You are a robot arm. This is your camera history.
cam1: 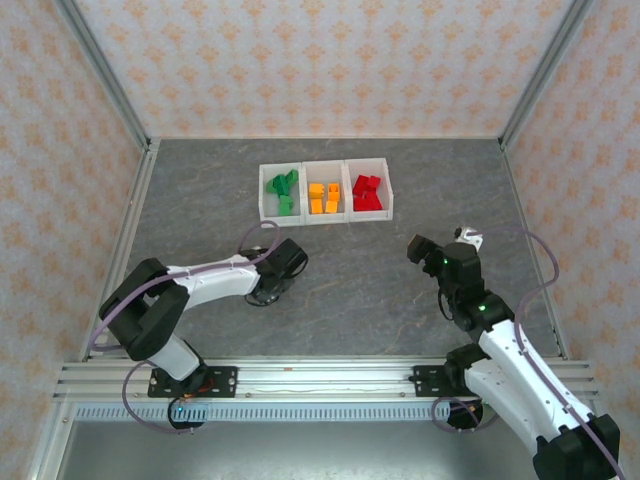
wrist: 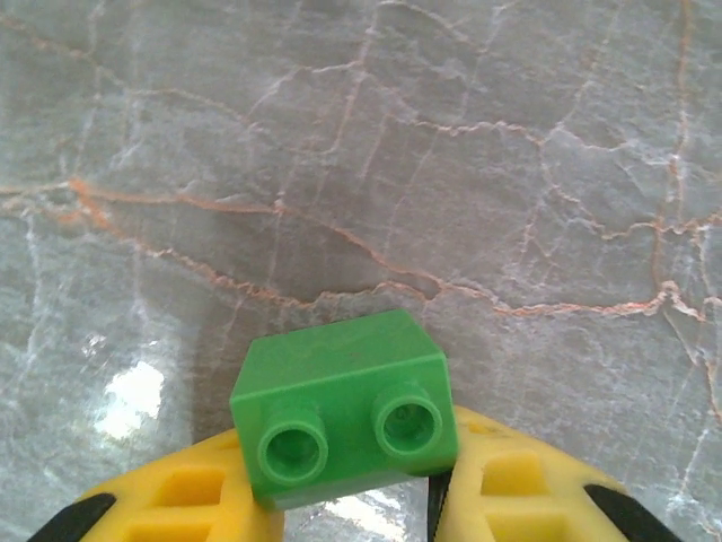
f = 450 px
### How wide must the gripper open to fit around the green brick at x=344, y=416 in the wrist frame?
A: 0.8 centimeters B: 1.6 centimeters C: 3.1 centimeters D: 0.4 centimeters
C

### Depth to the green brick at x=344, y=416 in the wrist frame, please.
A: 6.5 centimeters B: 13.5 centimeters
A

